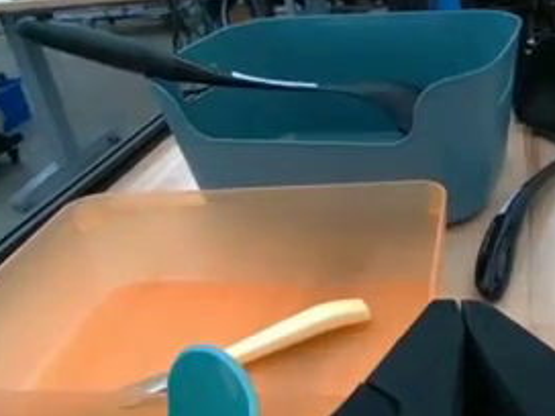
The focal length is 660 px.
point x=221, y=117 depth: 57.5 cm.
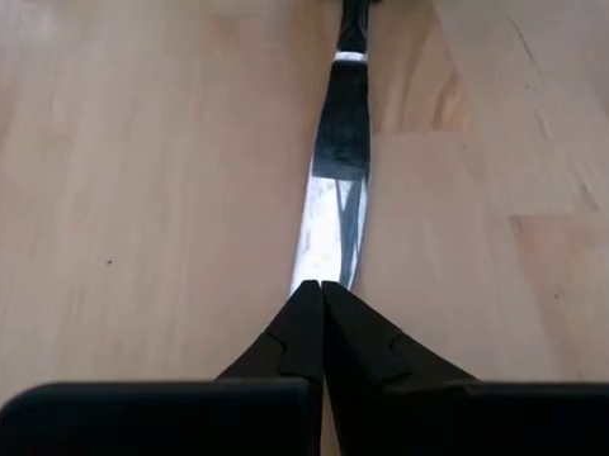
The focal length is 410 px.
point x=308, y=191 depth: 12.5 cm.
